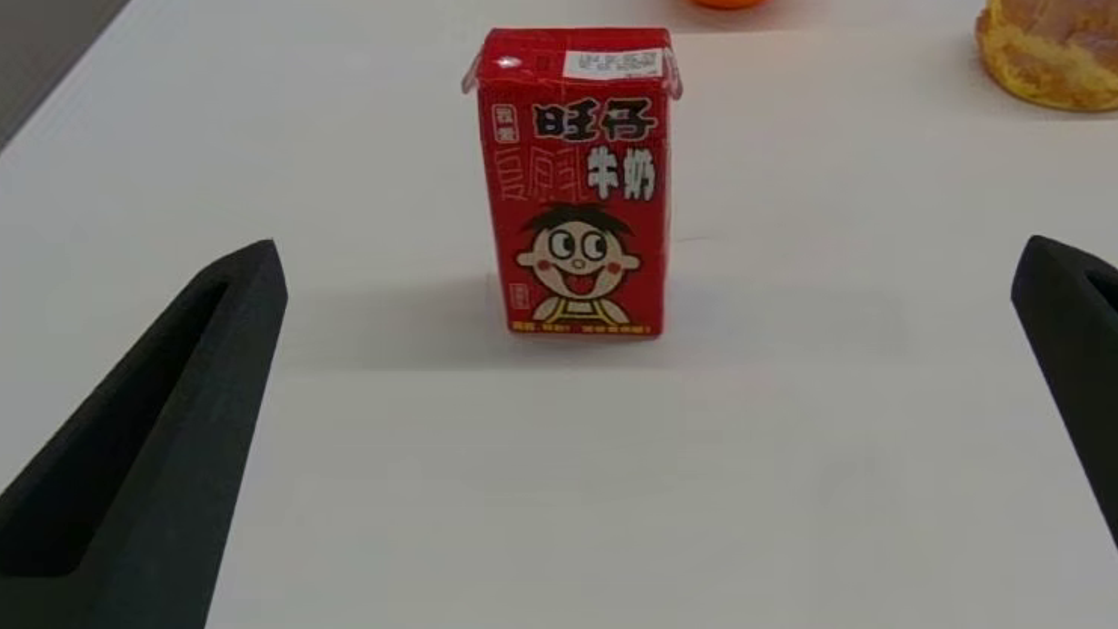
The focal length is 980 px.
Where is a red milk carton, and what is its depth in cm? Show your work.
Location: (577, 181)
Edge pixels: (571, 27), (571, 334)
Span in the image = 334 - 27 = 307 px
True span ≈ 8.9 cm
Depth = focal length · true span / span in the image = 980 · 8.9 / 307 = 28.4 cm
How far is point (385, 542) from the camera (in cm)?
24.4
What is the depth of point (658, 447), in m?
0.26
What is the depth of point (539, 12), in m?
0.48
